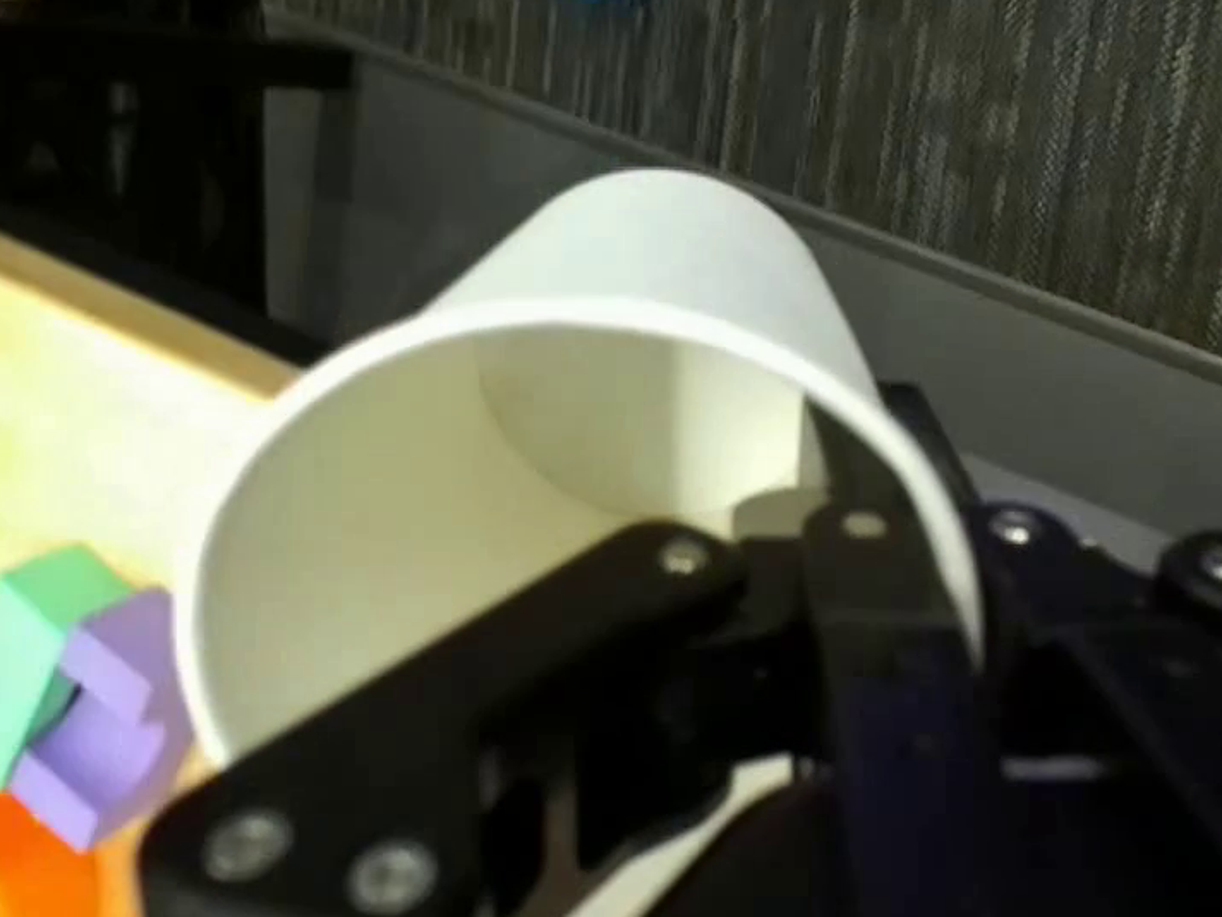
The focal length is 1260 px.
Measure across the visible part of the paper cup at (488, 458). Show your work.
Real size ≈ 7.1 cm
Edges: (218, 500), (878, 398)
Size in pixels = √((878 − 218)² + (500 − 398)²) = 668 px
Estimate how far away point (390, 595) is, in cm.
17.4
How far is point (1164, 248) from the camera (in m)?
1.225
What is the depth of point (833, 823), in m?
0.082
